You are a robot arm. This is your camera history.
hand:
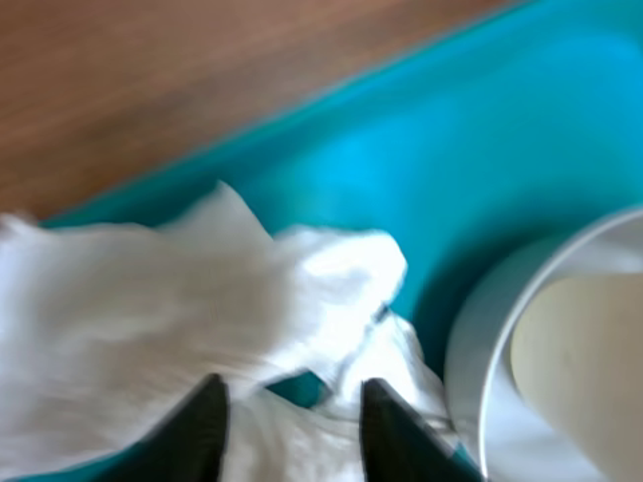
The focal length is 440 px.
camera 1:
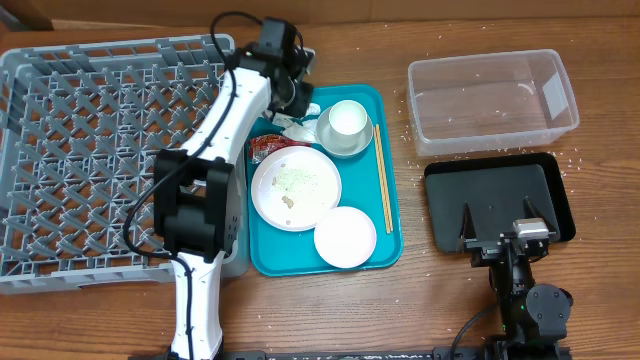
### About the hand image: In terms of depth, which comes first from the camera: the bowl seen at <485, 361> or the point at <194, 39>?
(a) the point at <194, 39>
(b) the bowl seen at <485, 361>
b

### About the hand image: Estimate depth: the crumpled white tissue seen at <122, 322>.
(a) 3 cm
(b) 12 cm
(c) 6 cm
b

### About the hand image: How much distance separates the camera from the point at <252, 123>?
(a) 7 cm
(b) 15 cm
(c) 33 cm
b

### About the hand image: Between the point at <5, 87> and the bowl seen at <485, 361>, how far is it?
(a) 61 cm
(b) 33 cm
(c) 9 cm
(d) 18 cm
d

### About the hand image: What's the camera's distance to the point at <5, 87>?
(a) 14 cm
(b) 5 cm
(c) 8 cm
a

